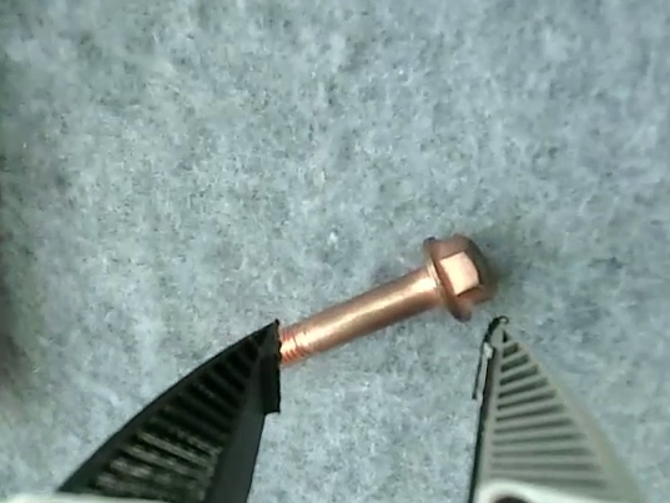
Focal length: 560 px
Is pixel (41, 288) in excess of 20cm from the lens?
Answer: Nope
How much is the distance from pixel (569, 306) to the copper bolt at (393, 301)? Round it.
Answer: ~4cm
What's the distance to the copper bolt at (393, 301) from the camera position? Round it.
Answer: ~14cm
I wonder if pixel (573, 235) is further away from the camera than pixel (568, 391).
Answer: Yep
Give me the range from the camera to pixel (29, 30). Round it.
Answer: ~13cm
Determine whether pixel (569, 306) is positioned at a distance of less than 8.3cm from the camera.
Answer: Nope
